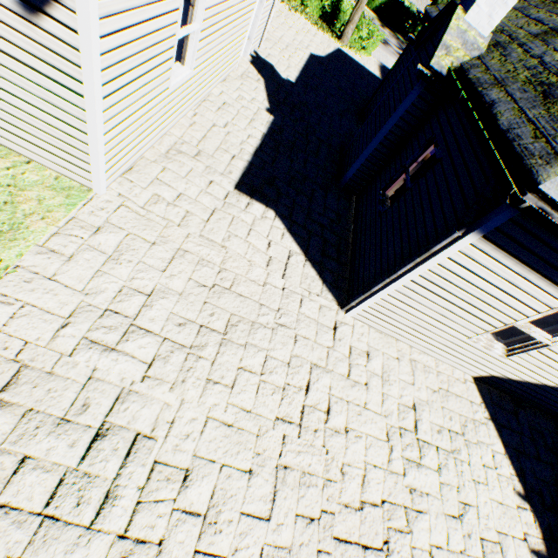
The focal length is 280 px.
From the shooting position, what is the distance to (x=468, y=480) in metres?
4.89

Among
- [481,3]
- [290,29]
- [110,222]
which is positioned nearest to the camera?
[110,222]

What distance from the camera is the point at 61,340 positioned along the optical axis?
10.9 ft

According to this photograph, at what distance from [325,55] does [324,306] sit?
14284mm

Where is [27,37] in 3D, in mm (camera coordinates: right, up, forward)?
(-2680, 2569, 2973)

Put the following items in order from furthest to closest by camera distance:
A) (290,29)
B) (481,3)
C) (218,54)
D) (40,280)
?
(290,29), (218,54), (481,3), (40,280)

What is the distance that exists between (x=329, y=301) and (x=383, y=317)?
1.07 m

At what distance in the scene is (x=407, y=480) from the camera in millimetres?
4387

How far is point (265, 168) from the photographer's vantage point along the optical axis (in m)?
6.84

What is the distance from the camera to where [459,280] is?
4234 millimetres

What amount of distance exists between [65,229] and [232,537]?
4471mm

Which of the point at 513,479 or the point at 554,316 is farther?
the point at 513,479

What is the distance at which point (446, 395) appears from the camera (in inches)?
225

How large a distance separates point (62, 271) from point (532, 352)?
7.87 meters

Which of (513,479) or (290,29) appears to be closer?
(513,479)

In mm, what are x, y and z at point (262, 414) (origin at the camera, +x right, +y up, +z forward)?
(-226, -1902, 3914)

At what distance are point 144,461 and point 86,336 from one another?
1.62 metres

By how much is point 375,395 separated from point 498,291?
101 inches

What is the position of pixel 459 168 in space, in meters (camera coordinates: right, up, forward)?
(2.84, 1.73, 4.38)

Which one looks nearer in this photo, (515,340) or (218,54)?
(515,340)

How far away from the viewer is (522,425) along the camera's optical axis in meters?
6.30

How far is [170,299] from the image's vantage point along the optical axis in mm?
4152

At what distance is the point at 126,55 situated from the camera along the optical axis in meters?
3.50
